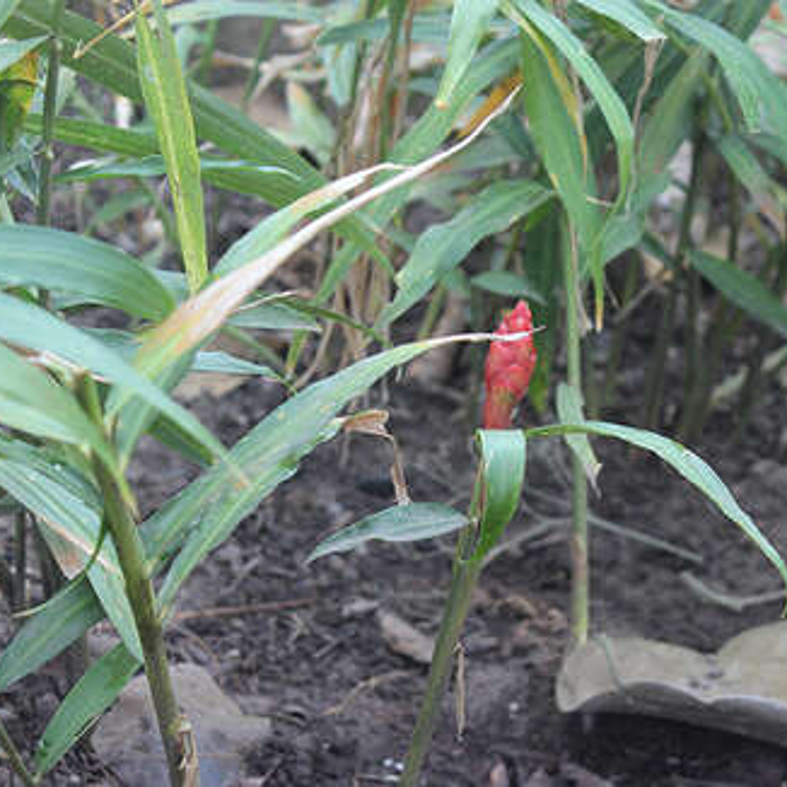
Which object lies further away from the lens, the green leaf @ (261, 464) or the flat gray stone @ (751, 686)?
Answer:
The flat gray stone, it's more distant.
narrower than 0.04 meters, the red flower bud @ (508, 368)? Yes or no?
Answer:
yes
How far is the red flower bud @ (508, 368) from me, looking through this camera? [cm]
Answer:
I'd estimate 86.4 centimeters.
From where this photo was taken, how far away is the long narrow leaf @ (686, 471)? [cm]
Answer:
81.3 centimeters or so.
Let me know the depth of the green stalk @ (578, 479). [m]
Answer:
Approximately 1.126 meters.
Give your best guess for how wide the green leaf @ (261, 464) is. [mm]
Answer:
It's about 23 millimeters across.
